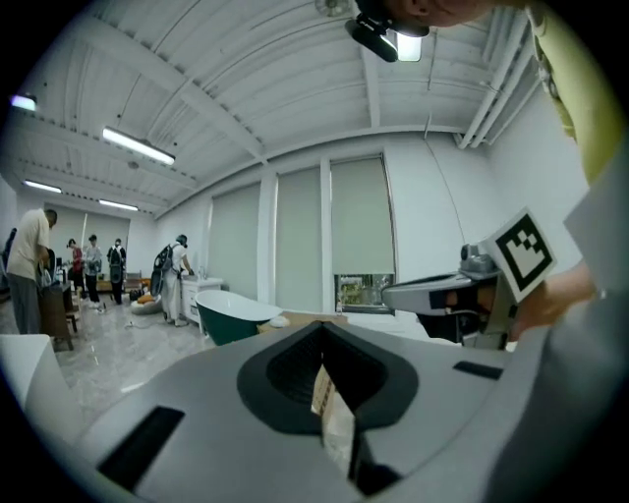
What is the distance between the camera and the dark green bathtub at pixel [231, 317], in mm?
Roughly 1318 mm.
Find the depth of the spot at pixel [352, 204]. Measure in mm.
Depth: 1863 mm.
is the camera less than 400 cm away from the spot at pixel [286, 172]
yes
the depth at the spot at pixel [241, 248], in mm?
I'd estimate 2368 mm.
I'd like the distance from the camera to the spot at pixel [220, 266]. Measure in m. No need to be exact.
I'd say 2.52 m.
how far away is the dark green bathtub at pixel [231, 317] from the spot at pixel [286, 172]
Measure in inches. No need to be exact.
Best guess: 87 in.
